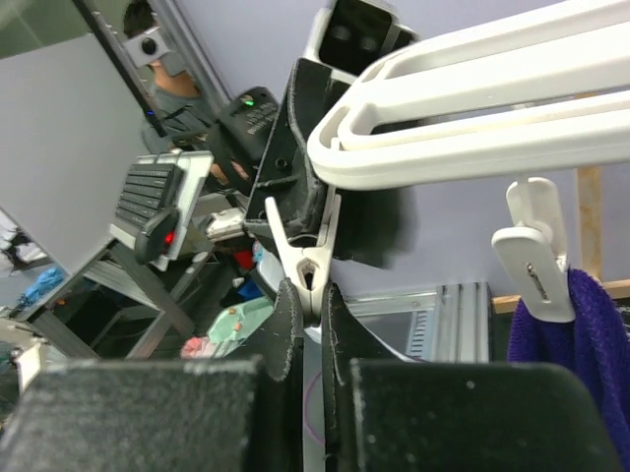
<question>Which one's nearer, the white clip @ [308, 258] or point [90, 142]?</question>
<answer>The white clip @ [308, 258]</answer>
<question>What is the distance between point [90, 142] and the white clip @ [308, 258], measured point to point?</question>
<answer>2.307 m</answer>
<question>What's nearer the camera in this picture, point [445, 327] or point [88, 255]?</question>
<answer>Point [445, 327]</answer>
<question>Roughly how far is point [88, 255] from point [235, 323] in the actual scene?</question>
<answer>1.500 m</answer>
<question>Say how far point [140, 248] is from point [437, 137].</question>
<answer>0.568 m</answer>
